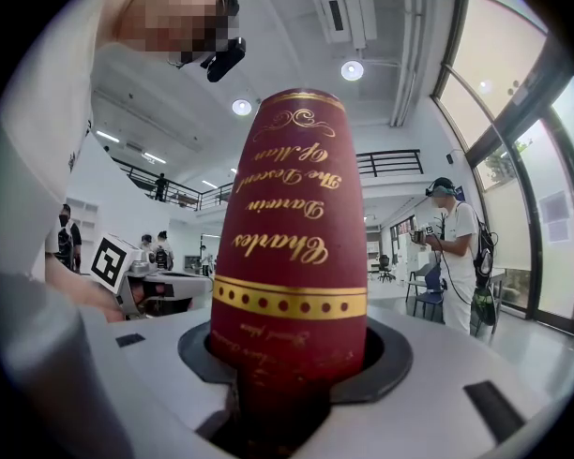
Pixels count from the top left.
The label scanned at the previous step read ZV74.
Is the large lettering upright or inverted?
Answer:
Inverted
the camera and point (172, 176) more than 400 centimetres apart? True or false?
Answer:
true
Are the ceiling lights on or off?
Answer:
On
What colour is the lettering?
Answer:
The lettering is gold.
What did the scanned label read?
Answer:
It read ZV74.
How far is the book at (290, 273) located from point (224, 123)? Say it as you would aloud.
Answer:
six hundred thirty-one centimetres
